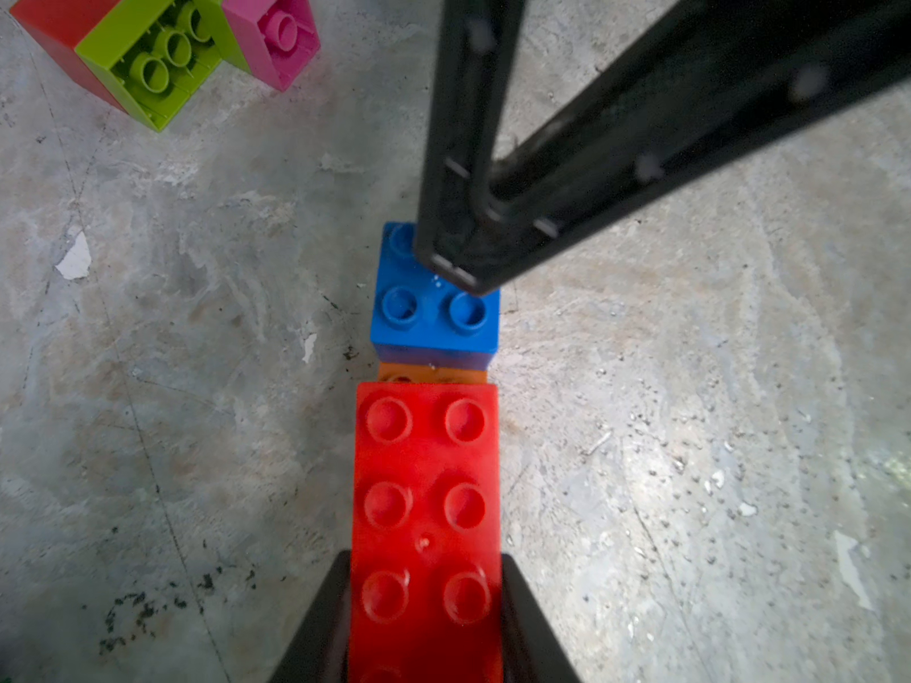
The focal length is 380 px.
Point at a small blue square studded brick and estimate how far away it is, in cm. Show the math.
Position in the image: (433, 325)
Opposite edges: (375, 290), (499, 301)
Size in the image = √((499 − 375)² + (301 − 290)²) = 124 px
True size ≈ 3.1 cm
Depth = focal length × true size / size in the image = 380 × 3.1 / 124 = 9.5 cm
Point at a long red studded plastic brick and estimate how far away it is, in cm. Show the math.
Position in the image: (425, 522)
Opposite edges: (353, 533), (499, 533)
Size in the image = 499 − 353 = 146 px
True size ≈ 3.1 cm
Depth = focal length × true size / size in the image = 380 × 3.1 / 146 = 8.1 cm
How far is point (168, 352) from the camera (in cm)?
15.6
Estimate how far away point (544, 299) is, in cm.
15.4
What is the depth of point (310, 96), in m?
0.184
